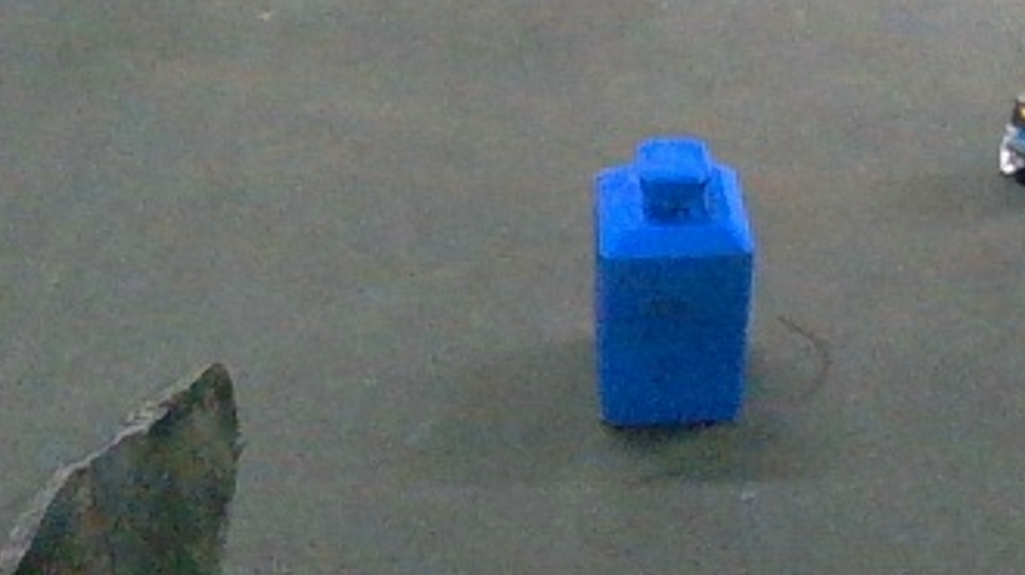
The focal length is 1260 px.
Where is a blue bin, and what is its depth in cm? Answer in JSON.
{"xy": [675, 243], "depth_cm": 37.0}
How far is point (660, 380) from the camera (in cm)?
39.5
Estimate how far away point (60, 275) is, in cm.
46.9
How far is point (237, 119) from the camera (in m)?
0.573
